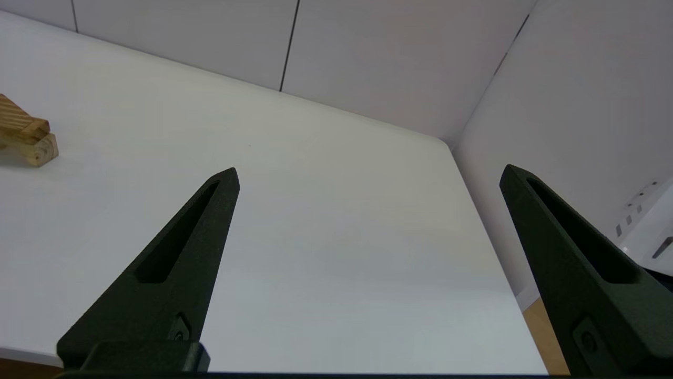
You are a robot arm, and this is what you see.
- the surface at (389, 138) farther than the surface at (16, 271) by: 39 cm
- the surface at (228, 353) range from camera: 25 cm
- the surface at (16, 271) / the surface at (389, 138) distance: 54 cm
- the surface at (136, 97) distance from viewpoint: 50 cm
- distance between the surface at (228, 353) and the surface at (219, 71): 52 cm
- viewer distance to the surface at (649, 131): 33 cm
